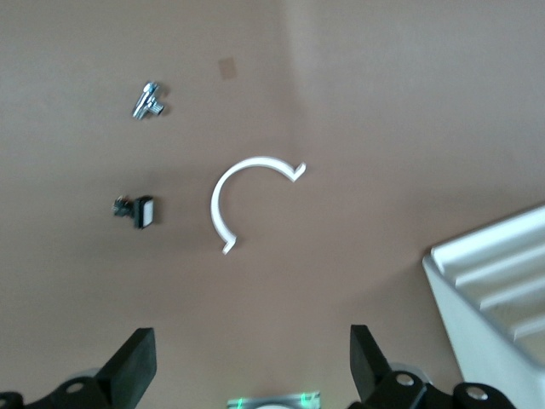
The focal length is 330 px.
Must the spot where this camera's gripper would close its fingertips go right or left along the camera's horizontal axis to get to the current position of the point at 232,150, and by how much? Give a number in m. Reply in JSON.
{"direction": "left", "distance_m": 0.060}

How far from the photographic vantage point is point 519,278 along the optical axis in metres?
0.481

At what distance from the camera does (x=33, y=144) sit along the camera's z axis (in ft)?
1.739

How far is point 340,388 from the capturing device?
2.207ft

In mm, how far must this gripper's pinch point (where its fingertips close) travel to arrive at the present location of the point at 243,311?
477

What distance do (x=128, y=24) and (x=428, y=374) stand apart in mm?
826

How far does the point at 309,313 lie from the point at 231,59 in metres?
0.462

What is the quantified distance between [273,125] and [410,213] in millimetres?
279

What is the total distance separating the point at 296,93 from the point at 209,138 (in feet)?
0.512

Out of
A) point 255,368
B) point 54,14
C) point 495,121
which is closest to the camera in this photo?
point 54,14

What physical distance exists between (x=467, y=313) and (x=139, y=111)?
56.7 centimetres

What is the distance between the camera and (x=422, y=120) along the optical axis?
0.527m

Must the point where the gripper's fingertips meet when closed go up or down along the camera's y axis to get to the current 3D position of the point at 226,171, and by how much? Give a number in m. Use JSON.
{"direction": "up", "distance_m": 0.122}

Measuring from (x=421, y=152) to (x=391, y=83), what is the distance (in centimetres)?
12.2

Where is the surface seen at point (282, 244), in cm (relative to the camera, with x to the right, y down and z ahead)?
(1.3, 6.5, 58.4)

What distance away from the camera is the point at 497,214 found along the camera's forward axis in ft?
1.876

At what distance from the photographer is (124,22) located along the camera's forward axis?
1.584ft

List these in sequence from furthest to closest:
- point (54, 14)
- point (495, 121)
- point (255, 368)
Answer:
1. point (255, 368)
2. point (495, 121)
3. point (54, 14)

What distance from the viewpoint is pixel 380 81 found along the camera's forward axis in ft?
1.674

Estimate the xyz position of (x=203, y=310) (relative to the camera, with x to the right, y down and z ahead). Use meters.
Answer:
(-0.135, 0.192, 0.618)

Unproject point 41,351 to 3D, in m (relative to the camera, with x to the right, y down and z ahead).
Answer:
(-0.456, 0.279, 0.638)

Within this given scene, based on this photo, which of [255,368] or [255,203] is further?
[255,368]

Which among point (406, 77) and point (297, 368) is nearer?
point (406, 77)

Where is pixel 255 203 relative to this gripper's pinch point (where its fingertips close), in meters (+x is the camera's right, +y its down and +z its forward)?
(-0.022, -0.071, 0.398)

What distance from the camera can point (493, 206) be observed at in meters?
0.568

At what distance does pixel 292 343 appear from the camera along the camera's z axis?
0.641 metres

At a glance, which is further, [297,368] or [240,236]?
[297,368]
